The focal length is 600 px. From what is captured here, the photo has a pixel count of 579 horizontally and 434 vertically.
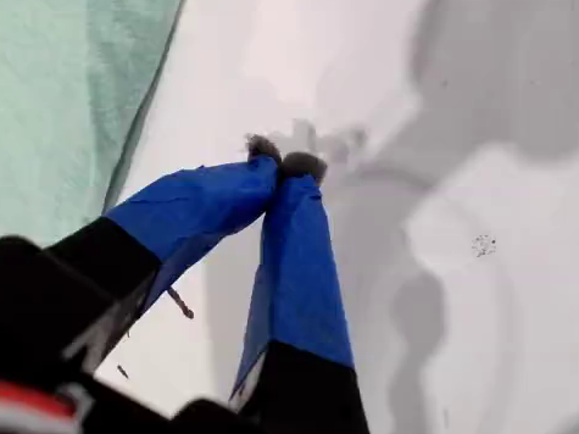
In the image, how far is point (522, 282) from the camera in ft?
0.53

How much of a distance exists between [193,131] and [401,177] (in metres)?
0.07

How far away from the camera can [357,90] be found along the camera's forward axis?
16.2 cm

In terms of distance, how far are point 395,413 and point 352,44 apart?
0.12 meters

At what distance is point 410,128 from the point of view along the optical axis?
0.16 m

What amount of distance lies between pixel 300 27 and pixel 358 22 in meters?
0.02

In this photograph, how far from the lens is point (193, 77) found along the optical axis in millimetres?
185

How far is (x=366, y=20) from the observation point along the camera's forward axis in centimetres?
15.4

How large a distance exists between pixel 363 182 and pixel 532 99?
0.05 m

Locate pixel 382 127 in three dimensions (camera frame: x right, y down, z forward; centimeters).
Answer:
(2.5, -2.4, 16.2)

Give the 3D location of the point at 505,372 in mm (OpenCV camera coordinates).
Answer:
(61, 44, 172)

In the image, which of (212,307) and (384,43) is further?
(212,307)

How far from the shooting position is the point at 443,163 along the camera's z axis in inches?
6.23

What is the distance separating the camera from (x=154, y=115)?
19.8cm

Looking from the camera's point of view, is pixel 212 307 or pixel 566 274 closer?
pixel 566 274

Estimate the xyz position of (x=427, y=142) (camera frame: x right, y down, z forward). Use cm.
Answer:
(3.6, -2.0, 15.8)

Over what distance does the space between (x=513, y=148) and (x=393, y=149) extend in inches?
1.20

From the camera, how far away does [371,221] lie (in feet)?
0.57

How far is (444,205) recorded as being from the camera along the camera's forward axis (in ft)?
0.53

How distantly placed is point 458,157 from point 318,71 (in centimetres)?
4.4
